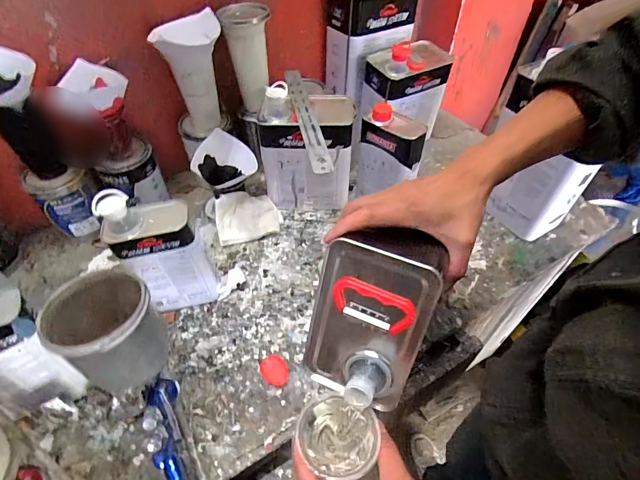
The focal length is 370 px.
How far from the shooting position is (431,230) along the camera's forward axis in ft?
1.157

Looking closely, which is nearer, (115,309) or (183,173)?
(115,309)

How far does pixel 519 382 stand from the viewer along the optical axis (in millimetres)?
414

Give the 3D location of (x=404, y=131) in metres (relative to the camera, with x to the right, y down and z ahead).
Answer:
(0.142, -0.179, 0.651)

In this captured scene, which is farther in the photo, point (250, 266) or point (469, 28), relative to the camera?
point (469, 28)

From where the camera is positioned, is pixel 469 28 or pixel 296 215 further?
pixel 469 28

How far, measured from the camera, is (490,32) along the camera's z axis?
0.986m

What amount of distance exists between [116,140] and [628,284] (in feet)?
2.365

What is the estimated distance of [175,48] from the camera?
61.6 cm

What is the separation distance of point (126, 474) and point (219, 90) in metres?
0.635

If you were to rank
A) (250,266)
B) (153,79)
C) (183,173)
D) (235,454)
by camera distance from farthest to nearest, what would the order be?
1. (183,173)
2. (153,79)
3. (250,266)
4. (235,454)

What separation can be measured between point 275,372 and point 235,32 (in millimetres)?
568

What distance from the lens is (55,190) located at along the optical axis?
644 millimetres

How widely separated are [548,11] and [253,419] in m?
1.186

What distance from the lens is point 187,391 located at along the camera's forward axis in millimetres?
513

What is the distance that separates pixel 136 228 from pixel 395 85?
0.566 m

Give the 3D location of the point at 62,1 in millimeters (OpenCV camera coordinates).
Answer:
(-387, -354, 587)

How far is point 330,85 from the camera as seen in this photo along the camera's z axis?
890 mm

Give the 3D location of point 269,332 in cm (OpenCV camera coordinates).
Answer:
(-8.1, 14.9, 57.9)

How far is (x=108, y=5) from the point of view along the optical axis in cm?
63.9

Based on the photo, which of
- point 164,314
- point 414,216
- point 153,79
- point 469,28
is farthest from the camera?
point 469,28

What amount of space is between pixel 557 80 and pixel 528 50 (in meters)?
0.850

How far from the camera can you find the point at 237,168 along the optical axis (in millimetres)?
737
